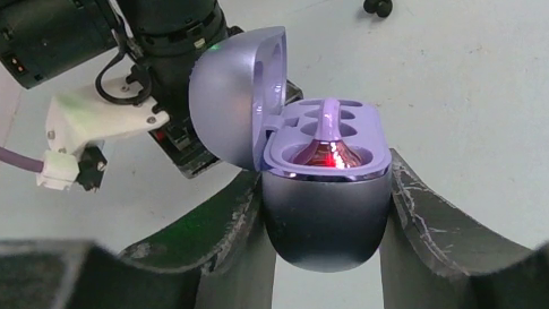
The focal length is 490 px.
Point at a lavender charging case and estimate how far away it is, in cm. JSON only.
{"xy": [325, 202], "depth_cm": 9.5}
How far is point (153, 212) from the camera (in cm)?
46.1
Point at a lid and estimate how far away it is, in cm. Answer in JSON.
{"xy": [239, 76], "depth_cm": 9.9}
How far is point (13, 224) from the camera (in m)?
0.550
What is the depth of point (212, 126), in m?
0.100
